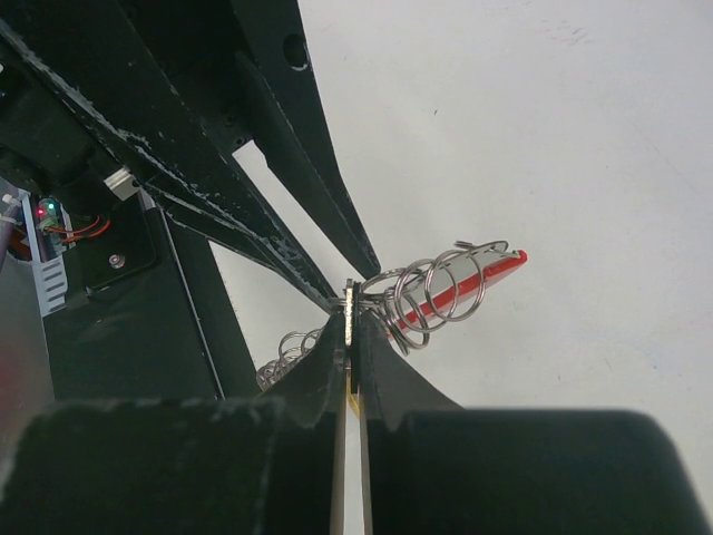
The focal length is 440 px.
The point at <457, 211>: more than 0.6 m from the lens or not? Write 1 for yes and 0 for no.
0
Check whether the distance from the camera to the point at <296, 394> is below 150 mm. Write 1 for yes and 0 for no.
1
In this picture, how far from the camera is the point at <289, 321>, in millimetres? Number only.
385
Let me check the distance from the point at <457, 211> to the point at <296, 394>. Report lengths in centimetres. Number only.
36.4
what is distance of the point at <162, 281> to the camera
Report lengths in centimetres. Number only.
40.3
